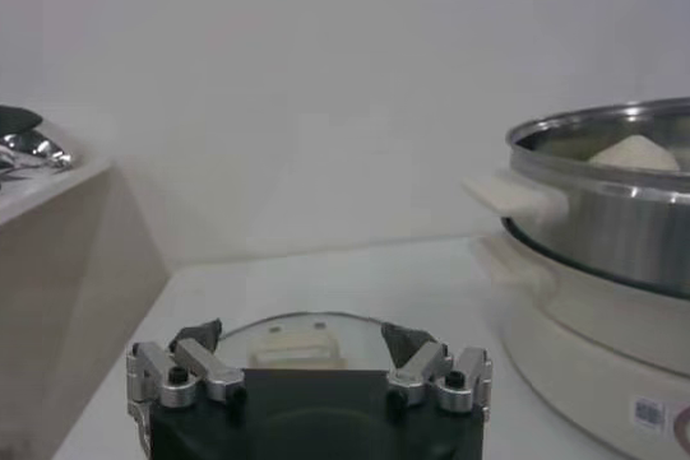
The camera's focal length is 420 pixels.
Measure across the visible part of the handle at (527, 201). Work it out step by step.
Real size ≈ 8.2 cm
Endpoints: (468, 178), (564, 216)
Size in the image = √((564 − 468)² + (216 − 178)²) = 103 px
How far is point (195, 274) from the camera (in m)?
0.70
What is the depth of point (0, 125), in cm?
60.4
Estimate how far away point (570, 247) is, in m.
0.29
